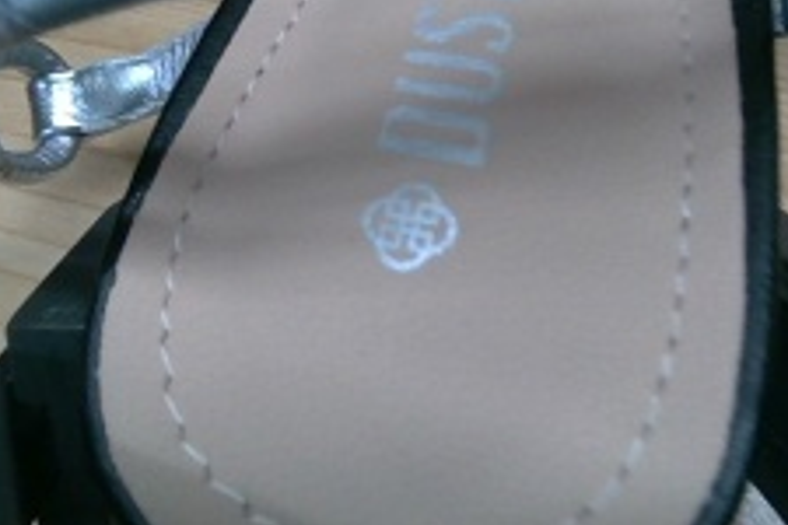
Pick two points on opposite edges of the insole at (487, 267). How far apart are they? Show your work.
Real size ~ 4.6 cm
Endpoints: (115, 272), (753, 264)
Size in the image = sqrt((753 - 115)**2 + (272 - 264)**2) = 638 px
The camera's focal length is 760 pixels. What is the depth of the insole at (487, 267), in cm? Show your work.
Depth = focal length * real size / size in the image = 760 * 4.6 / 638 = 5.5 cm
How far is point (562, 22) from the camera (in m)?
0.064
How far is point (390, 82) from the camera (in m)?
0.062
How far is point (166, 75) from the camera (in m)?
0.101
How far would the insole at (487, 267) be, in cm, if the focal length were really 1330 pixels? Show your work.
Depth = focal length * real size / size in the image = 1330 * 4.6 / 638 = 9.6 cm
